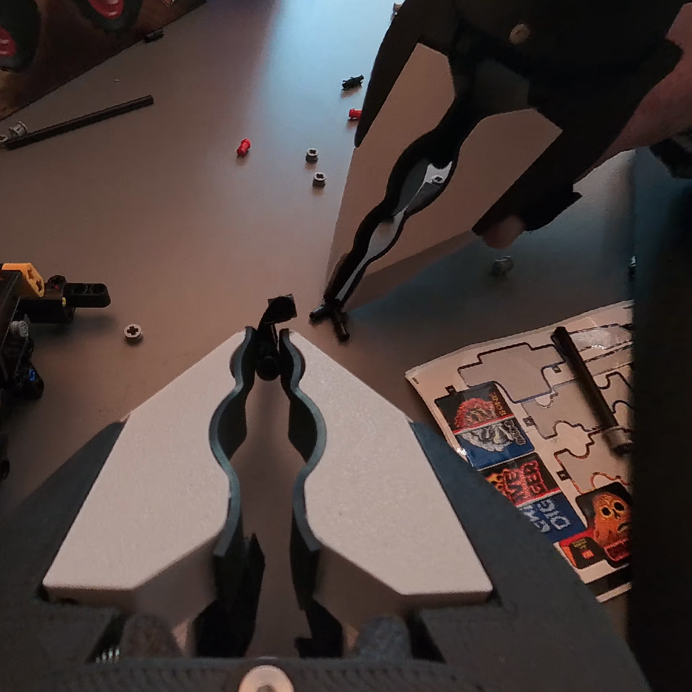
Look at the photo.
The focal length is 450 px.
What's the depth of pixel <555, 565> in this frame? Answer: About 71 millimetres
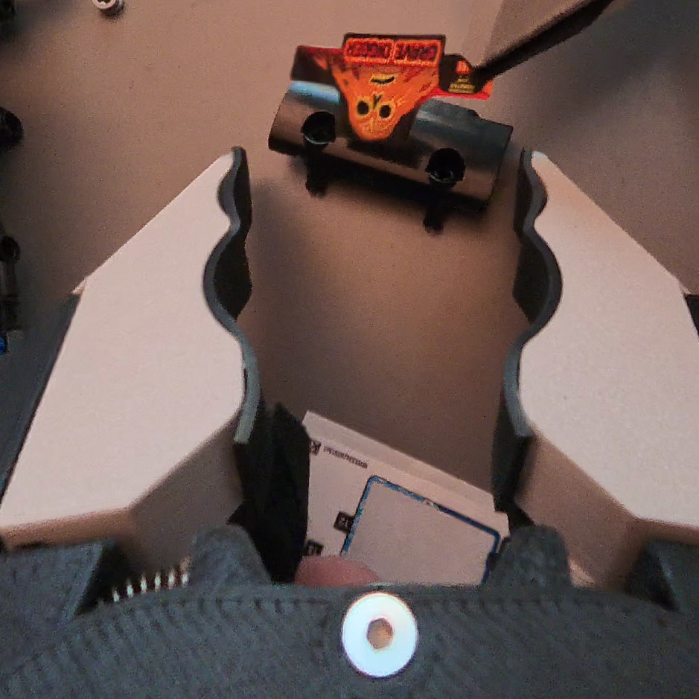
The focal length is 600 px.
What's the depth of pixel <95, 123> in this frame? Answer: About 163 millimetres
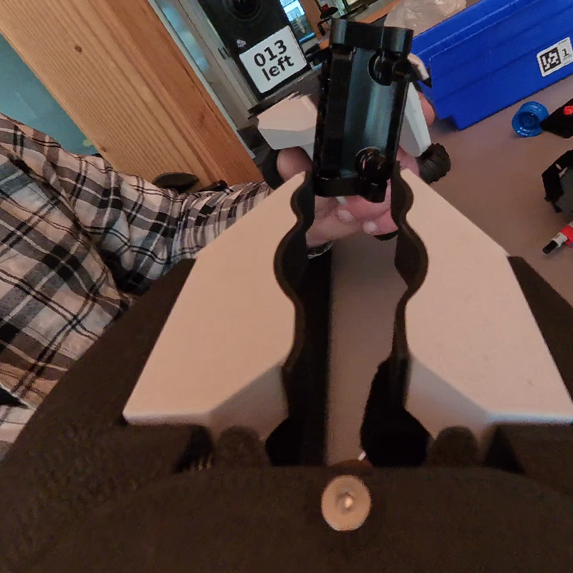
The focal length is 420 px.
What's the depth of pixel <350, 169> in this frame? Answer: About 134 millimetres
